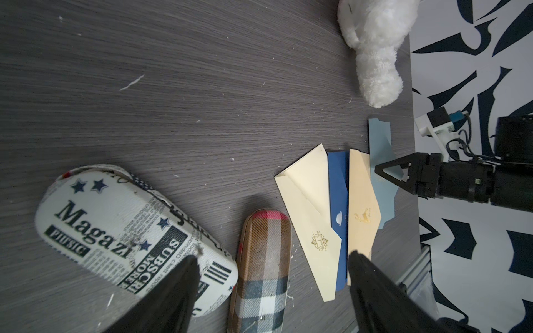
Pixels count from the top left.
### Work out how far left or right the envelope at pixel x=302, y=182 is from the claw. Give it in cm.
Right: 4.7 cm

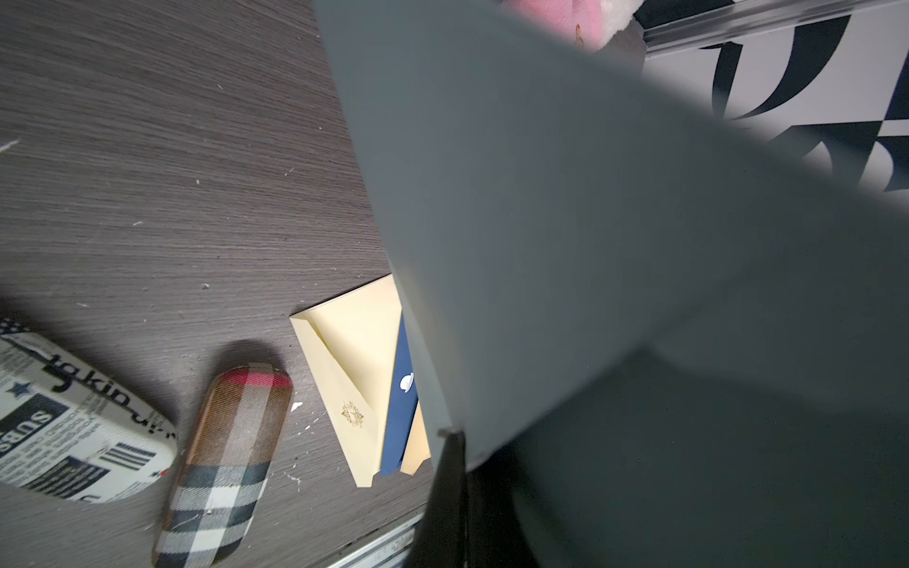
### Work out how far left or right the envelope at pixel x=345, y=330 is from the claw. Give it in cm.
Left: 11.5 cm

